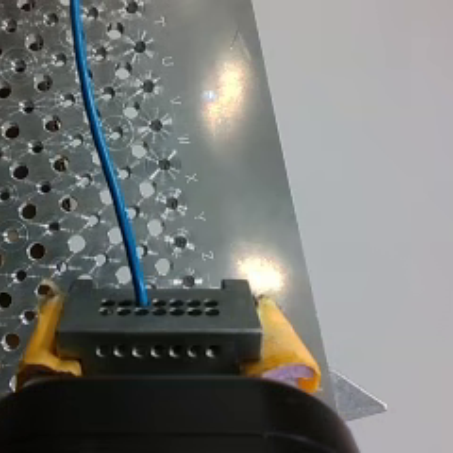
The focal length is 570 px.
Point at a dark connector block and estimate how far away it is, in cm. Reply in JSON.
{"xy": [189, 335], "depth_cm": 11.6}
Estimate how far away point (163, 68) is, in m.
0.286
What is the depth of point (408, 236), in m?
0.312
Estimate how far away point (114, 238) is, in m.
0.279
